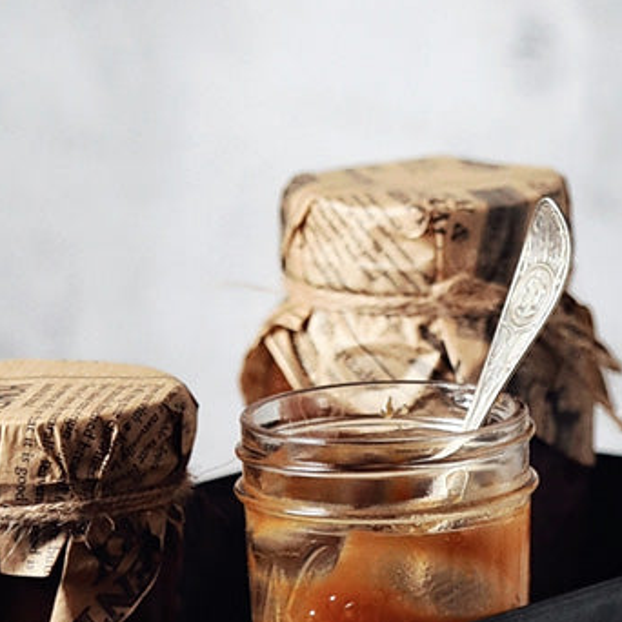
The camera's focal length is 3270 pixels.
What distance separates the silver spoon at (524, 304) from the camera in cm? approximately 83 centimeters
what depth is the glass jar at (379, 515) at
(in cm) approximately 79 centimeters
From where this photo was taken, how far away is the brown paper jar cover at (422, 288) in cm? approximately 88 centimeters
What's the range from the camera to the jute string at (19, 510) in cm? approximately 80 centimeters
Depth of the jar lid at (31, 430) from the viewer in cm? approximately 79 centimeters
What distance separates pixel (321, 321) from the camera in cm? approximately 90 centimeters
Please determine how far apart the jar lid at (31, 430) and the brown paper jar cover at (422, 288) are. (in cm) approximately 13 centimeters
How far into the scene is pixel (40, 615), counting from the camera in cm? approximately 82 centimeters
